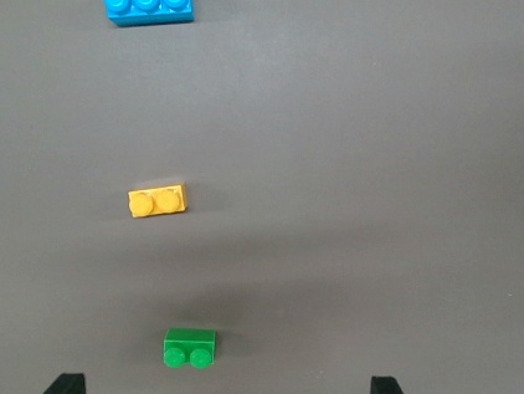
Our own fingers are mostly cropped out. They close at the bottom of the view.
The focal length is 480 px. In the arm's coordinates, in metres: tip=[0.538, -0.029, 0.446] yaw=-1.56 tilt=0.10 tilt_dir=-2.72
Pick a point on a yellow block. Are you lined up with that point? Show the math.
Yellow block: pixel (167, 199)
Spot straight below the gripper: (238, 189)
Offset right in the picture ≈ -0.083 m
Offset up in the picture ≈ -0.002 m
Picture right, in the arm's axes = (cos(yaw), sin(yaw)) = (cos(-1.56), sin(-1.56)) = (0.011, -1.000)
Picture up, in the arm's axes = (-sin(yaw), cos(yaw)) = (1.000, 0.011)
Move = offset right × picture right + offset up × picture up = -0.083 × (0.011, -1.000) + (-0.002) × (1.000, 0.011) = (-0.003, 0.083) m
Target = tip + move = (0.538, -0.029) + (-0.003, 0.083) = (0.535, 0.054) m
Distance to move = √((-0.003)² + 0.083²) = 0.083 m
Lined up (within 0.02 m)? 0.083 ≥ 0.02, so no
